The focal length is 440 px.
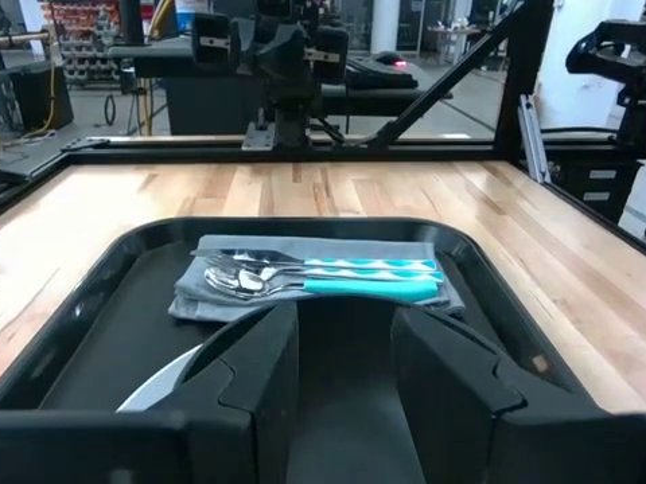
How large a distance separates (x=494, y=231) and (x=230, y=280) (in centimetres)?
30.4

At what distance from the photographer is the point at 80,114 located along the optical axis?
3890 millimetres

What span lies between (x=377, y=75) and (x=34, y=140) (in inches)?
133.37

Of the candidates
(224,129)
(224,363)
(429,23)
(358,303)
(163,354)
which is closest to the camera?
(224,363)

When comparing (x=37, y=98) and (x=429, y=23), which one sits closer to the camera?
(x=37, y=98)

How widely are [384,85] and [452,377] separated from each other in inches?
40.21

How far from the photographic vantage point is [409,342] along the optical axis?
0.091 m

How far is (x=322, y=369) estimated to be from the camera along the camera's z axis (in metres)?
0.302

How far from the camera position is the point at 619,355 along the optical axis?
0.321 m

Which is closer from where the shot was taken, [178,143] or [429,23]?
[178,143]

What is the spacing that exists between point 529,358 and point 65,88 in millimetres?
4127

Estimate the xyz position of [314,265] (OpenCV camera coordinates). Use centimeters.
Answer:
(-0.8, 2.2, 40.5)

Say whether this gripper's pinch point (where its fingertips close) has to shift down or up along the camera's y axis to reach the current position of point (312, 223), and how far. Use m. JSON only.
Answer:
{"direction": "up", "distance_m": 0.040}

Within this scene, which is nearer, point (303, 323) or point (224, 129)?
point (303, 323)

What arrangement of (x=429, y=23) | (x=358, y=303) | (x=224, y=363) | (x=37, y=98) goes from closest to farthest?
(x=224, y=363)
(x=358, y=303)
(x=37, y=98)
(x=429, y=23)

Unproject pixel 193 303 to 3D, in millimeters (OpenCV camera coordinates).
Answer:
(-106, 50, 349)

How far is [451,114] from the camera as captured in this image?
139.76 inches

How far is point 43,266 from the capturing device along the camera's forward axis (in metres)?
0.412

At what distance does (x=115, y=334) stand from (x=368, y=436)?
0.205 meters

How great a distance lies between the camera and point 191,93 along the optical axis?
107.75 inches

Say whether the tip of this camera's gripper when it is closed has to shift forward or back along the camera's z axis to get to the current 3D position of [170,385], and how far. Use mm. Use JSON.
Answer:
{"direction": "forward", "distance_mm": 143}

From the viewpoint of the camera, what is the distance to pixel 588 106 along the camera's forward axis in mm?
3458

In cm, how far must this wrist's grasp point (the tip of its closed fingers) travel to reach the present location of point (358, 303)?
24.6

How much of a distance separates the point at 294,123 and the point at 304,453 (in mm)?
556

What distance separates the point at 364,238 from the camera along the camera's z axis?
476mm

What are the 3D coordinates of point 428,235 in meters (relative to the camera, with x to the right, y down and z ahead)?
(0.111, -0.006, 0.463)

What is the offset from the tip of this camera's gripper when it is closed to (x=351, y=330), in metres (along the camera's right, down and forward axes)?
(0.016, 0.049, 0.230)
